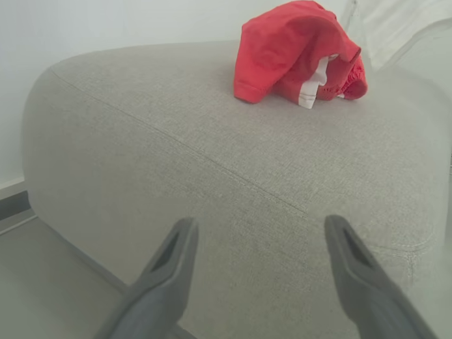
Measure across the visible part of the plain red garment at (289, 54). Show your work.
Physical size ~ 14.5 cm
Endpoints: (237, 54), (360, 54)
Apparent size = 360 - 237 = 123 px
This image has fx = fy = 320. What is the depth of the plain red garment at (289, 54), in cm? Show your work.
Distance = focal length * physical size / apparent size = 320 * 14.5 / 123 = 37.7 cm
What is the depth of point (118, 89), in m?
0.362
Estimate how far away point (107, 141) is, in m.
0.342
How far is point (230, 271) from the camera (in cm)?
31.2
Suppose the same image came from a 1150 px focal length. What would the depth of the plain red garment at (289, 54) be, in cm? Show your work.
Distance = focal length * physical size / apparent size = 1150 * 14.5 / 123 = 135.6 cm
